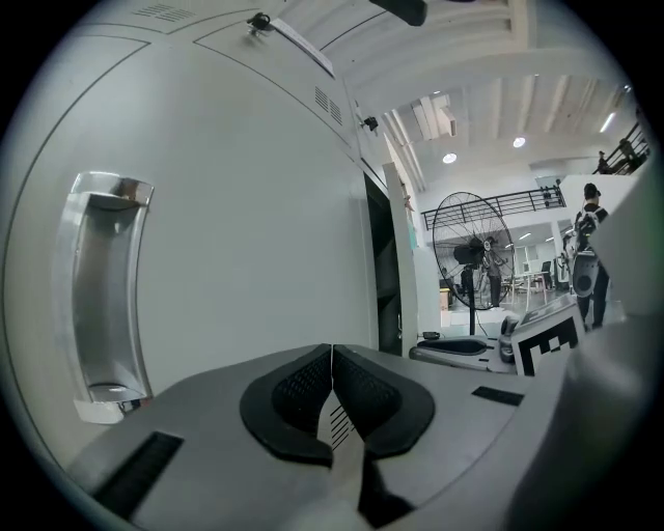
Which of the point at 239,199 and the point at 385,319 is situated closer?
the point at 239,199

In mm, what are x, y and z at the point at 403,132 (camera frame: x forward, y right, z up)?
(2974, 1763, 3322)

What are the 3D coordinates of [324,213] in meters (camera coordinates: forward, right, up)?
(0.146, -0.007, 0.051)

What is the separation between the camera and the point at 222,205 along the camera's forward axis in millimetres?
76

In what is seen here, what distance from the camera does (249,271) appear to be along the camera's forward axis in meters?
0.086

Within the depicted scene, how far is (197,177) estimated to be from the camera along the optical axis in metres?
0.065

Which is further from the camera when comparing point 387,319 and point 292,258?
point 387,319

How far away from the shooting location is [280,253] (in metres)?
0.104

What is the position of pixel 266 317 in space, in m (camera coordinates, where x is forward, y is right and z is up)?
(0.090, -0.041, -0.032)

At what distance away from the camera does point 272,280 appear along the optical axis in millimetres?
97

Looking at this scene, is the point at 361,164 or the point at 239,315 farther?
the point at 361,164

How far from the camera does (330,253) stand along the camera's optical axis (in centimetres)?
14.4

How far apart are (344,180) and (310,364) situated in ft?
0.660

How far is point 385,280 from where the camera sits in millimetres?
234

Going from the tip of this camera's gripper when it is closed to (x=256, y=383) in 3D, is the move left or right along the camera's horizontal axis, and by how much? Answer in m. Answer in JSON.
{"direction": "left", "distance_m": 0.041}

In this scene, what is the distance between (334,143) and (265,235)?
0.180 m

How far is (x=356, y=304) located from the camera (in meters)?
0.167

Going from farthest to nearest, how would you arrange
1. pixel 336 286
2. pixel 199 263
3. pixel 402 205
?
1. pixel 402 205
2. pixel 336 286
3. pixel 199 263

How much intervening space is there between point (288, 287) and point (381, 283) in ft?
0.518

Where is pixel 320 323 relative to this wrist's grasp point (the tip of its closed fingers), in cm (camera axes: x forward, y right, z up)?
(1.3, -1.8, 0.7)

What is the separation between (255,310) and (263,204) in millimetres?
69

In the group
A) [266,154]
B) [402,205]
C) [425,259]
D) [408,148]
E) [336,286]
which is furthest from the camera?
[408,148]

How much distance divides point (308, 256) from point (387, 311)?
165mm

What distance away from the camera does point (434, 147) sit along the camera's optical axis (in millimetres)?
3282

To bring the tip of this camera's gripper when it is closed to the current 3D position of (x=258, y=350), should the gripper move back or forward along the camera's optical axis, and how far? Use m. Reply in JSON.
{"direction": "back", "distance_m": 0.028}

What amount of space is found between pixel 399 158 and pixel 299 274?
492.7 cm

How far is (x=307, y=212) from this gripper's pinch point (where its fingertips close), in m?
0.106
